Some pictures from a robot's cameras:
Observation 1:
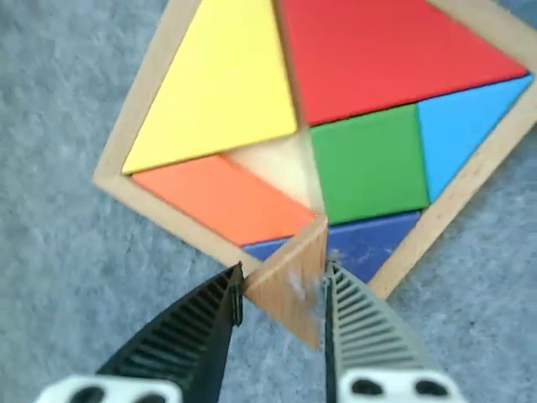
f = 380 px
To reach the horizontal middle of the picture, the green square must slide left.
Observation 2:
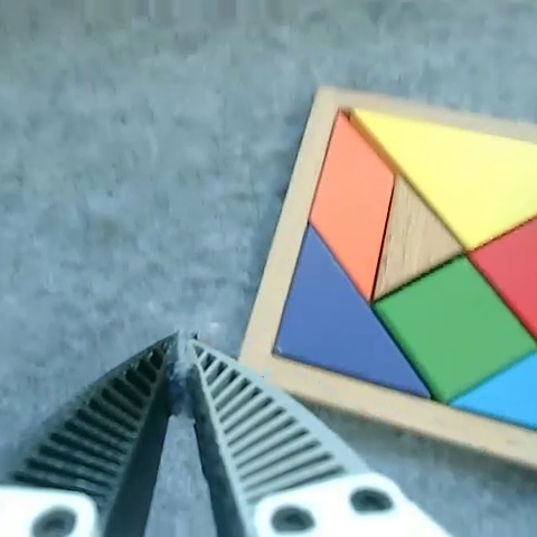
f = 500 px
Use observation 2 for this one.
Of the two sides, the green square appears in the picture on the right.
